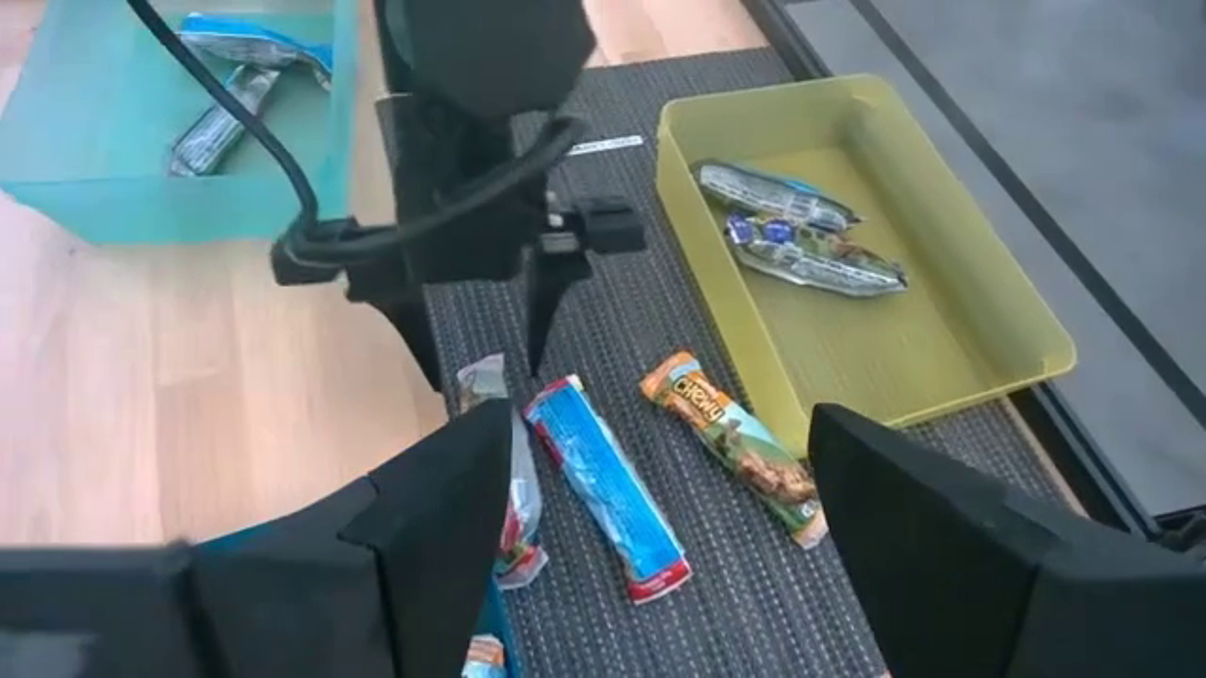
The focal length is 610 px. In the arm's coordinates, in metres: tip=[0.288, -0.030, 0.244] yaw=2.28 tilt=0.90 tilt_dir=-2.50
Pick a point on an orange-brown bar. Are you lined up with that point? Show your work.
Orange-brown bar: pixel (733, 443)
Spot straight below the gripper: (581, 609)
Offset right in the picture: about 0.086 m
Offset up in the picture: about 0.087 m
Picture right, in the arm's axes = (cos(yaw), sin(yaw)) = (cos(2.28), sin(2.28)) = (-0.651, 0.759)
Picture up, in the arm's axes = (-sin(yaw), cos(yaw)) = (-0.759, -0.651)
Move = offset right * picture right + offset up * picture up = 0.086 * (-0.651, 0.759) + 0.087 * (-0.759, -0.651) = (-0.122, 0.009) m
Goal = tip + move = (0.288, -0.030) + (-0.122, 0.009) = (0.166, -0.021) m
Length of the move = sqrt((-0.122)^2 + 0.009^2) = 0.122 m
Lined up (within 0.02 m)? 0.122 >= 0.02, so no
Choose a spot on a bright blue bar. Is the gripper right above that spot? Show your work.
Bright blue bar: pixel (607, 484)
Spot straight below the gripper: (581, 609)
Offset right in the picture: about 0.011 m
Offset up in the picture: about 0.060 m
Picture right, in the arm's axes = (cos(yaw), sin(yaw)) = (cos(2.28), sin(2.28)) = (-0.651, 0.759)
Picture up, in the arm's axes = (-sin(yaw), cos(yaw)) = (-0.759, -0.651)
Move = offset right * picture right + offset up * picture up = 0.011 * (-0.651, 0.759) + 0.060 * (-0.759, -0.651) = (-0.053, -0.031) m
Goal = tip + move = (0.288, -0.030) + (-0.053, -0.031) = (0.235, -0.061) m
Length of the move = sqrt((-0.053)^2 + (-0.031)^2) = 0.061 m
Lined up (within 0.02 m)? 0.061 >= 0.02, so no
